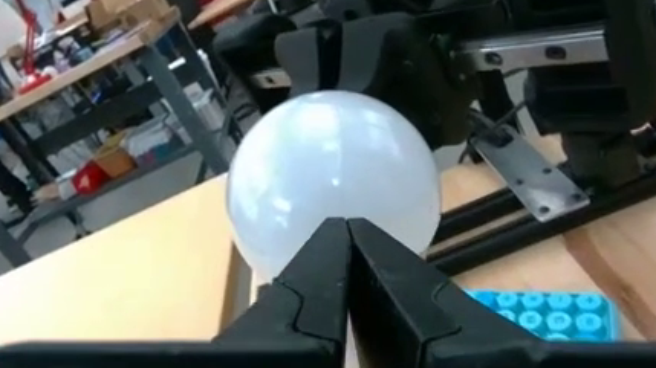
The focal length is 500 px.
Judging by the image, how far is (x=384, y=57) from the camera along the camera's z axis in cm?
17.2

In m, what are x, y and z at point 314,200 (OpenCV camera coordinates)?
(-0.004, 0.004, 0.123)

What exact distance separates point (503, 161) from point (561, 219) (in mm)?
114

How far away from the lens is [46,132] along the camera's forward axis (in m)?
2.821

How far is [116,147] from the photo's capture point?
8.157ft

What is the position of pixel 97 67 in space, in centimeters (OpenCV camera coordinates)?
(-92.2, -46.3, 189.6)

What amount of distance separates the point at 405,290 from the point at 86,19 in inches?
93.26

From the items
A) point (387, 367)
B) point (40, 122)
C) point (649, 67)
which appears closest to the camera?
point (387, 367)

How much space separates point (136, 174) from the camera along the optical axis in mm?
2456

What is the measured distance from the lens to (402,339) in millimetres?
68

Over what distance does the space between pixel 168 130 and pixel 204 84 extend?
0.291 metres

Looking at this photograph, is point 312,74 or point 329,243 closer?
point 329,243

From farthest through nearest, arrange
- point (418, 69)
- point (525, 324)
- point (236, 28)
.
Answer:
point (525, 324)
point (236, 28)
point (418, 69)

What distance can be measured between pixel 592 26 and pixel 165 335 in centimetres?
57.4

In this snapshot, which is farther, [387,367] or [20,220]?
[20,220]

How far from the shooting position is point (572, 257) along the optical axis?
0.448 m

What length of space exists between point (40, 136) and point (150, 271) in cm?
258.4

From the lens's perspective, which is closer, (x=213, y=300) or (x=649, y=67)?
(x=649, y=67)

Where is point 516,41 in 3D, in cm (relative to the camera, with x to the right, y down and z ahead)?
(6.3, -4.8, 16.6)

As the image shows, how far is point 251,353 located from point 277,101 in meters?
0.241

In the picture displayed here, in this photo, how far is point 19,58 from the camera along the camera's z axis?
6.837 feet

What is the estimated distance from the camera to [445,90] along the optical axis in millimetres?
183

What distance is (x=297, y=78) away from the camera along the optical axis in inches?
7.92
